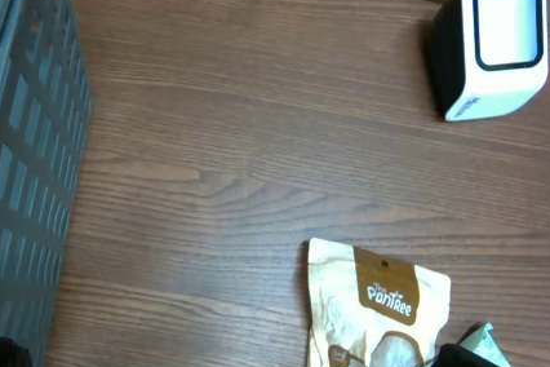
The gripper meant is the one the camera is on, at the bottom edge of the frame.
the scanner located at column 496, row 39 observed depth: 16 inches
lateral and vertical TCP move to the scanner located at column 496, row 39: 10 inches right and 2 inches up
